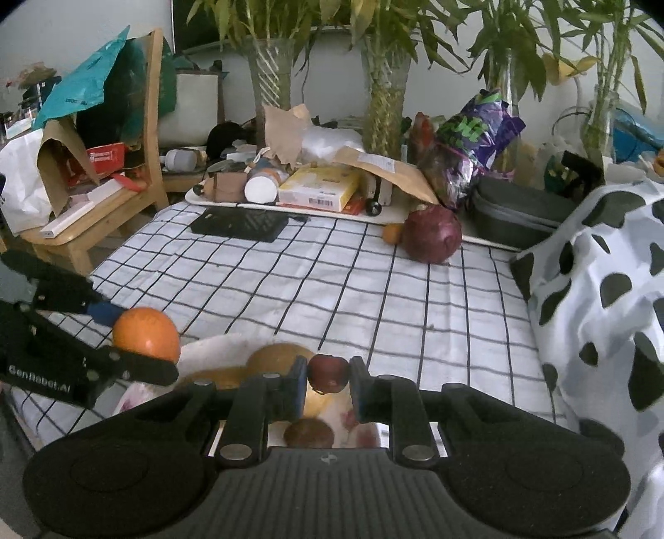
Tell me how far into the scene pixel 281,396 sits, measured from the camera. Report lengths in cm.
9.4 cm.

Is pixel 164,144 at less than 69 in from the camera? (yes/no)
Yes.

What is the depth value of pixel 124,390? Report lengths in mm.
237 mm.

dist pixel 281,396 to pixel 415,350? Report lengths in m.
0.211 m.

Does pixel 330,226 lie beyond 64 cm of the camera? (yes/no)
No.

